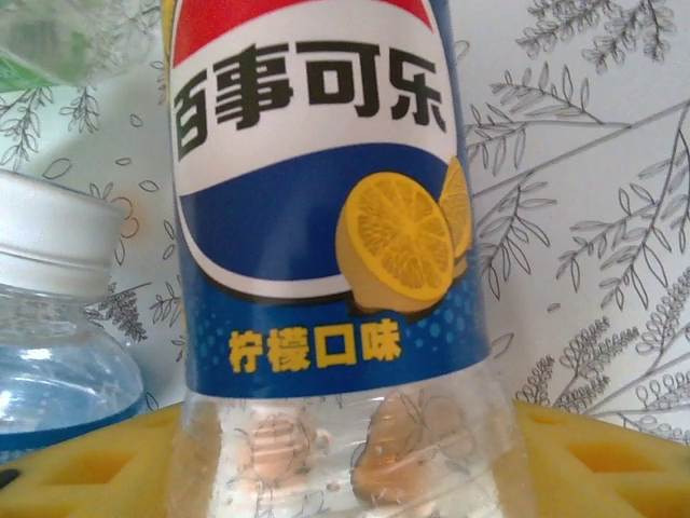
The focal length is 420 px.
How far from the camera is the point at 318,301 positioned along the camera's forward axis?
65 millimetres

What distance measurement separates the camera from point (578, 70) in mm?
105

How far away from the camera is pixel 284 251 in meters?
0.065

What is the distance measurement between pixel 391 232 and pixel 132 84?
0.353ft

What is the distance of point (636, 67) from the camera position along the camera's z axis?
102mm

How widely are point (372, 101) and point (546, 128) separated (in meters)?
0.060

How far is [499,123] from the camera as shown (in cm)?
10.7

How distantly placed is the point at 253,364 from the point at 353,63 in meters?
0.050

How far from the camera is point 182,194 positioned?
75 millimetres

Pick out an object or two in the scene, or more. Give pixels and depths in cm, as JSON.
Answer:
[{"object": "blue lemon-label bottle", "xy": [323, 216], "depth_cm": 6.5}]

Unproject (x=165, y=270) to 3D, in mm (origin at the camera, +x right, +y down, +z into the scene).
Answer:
(-53, 3, 122)

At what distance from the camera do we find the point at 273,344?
6.5cm

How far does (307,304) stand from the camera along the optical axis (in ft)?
0.212

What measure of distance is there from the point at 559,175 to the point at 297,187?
0.237 feet

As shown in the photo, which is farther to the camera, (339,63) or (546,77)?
(546,77)

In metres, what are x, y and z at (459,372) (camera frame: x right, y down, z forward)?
(0.019, 0.020, 0.073)

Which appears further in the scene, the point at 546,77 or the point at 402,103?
the point at 546,77
